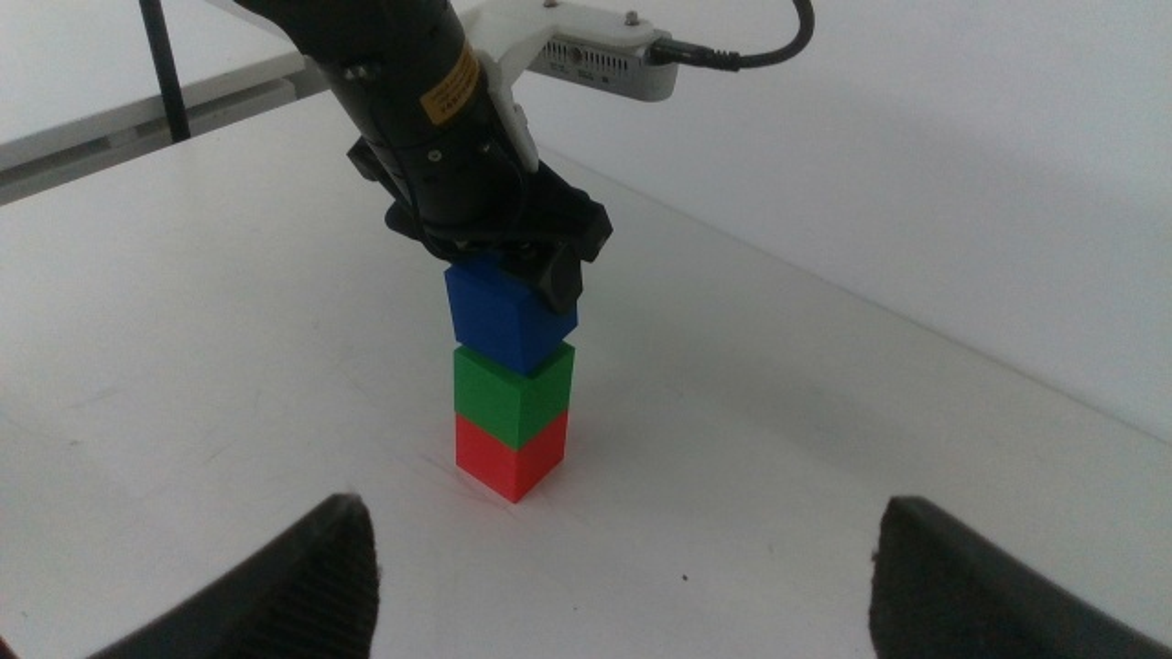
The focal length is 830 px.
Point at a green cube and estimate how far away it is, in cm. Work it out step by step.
Pixel: (506, 401)
Edge pixels: (456, 399), (568, 395)
Span in pixels = sqrt((568 - 456)^2 + (399 - 395)^2) = 112 px
Real span: about 6.7 cm
Depth = focal length * real span / span in pixels = 830 * 6.7 / 112 = 49.7 cm
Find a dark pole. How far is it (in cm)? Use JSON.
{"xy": [169, 74], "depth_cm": 83.7}
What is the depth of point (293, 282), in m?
0.660
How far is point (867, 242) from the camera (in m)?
0.710
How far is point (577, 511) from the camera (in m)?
0.519
